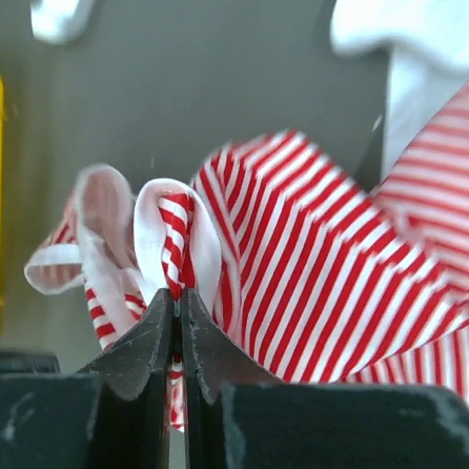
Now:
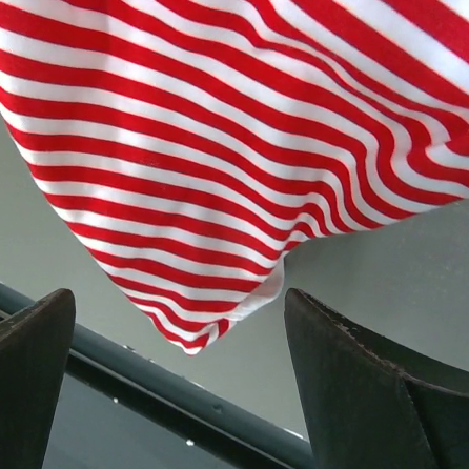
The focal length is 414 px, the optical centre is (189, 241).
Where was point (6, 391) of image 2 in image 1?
on the gripper
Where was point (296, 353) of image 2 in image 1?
on the gripper
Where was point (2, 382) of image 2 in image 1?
on the gripper
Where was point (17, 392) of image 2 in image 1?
on the gripper
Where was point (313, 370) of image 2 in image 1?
on the gripper
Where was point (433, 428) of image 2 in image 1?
on the gripper
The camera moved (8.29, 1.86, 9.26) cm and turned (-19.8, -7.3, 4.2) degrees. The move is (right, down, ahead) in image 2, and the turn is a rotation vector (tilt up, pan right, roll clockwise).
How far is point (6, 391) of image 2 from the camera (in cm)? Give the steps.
Same point in image 1: it moves with the camera, so can't triangulate
Estimated depth ≈ 9.2 cm
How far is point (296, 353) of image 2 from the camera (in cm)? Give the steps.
Same point in image 1: it moves with the camera, so can't triangulate
Estimated depth ≈ 13.3 cm
